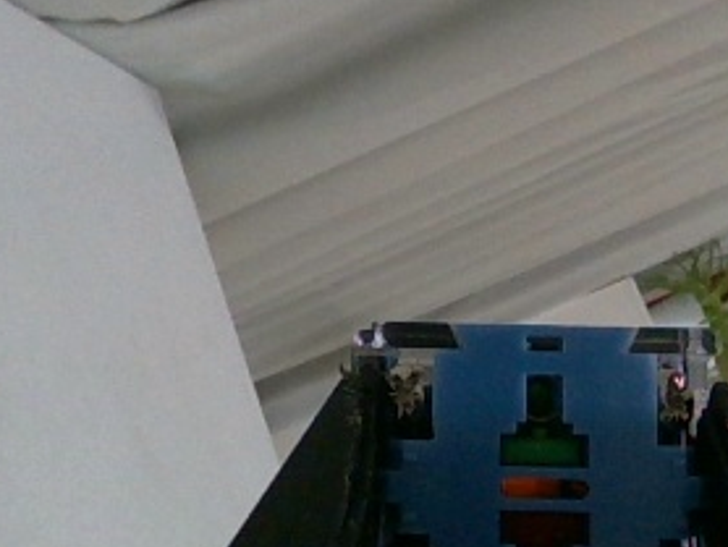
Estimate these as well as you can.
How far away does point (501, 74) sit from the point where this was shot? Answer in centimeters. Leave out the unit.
93.1
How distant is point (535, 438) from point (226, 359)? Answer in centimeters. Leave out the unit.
81.4
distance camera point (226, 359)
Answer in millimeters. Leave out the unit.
896
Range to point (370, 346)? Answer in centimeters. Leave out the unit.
9.6
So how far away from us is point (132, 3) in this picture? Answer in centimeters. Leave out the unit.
74.1
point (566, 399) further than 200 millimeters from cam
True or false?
False.
